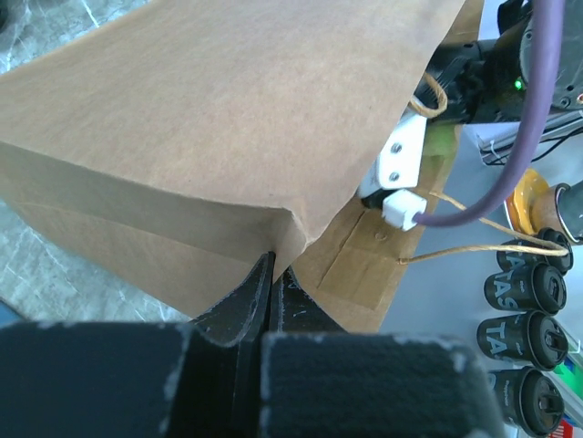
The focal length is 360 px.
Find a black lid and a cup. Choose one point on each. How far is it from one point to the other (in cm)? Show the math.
Black lid: at (549, 287), depth: about 57.3 cm
Cup: at (525, 287), depth: about 58.0 cm
Offset across the image: about 3.5 cm
Depth offset = 58.0 - 57.3 = 0.7 cm
Straight-line distance = sqrt(offset across the image^2 + depth offset^2) = sqrt(3.5^2 + 0.7^2) = 3.6 cm
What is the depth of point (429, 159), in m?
0.29
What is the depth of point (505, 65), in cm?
19.3
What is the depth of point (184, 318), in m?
0.37
